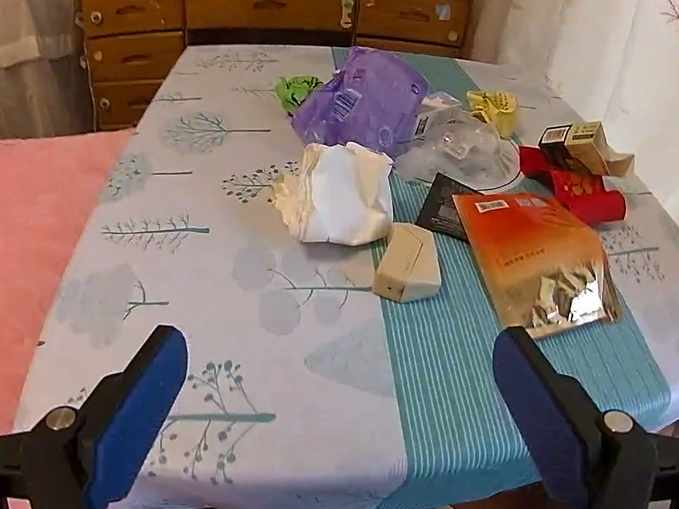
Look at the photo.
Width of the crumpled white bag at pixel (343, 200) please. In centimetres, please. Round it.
10cm
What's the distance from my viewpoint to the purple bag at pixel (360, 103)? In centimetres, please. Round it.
40cm
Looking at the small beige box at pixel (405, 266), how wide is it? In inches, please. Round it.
2in
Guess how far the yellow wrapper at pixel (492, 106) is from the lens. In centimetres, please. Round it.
51cm
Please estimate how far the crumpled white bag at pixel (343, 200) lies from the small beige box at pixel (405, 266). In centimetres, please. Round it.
7cm
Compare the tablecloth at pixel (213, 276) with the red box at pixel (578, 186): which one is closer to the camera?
the tablecloth
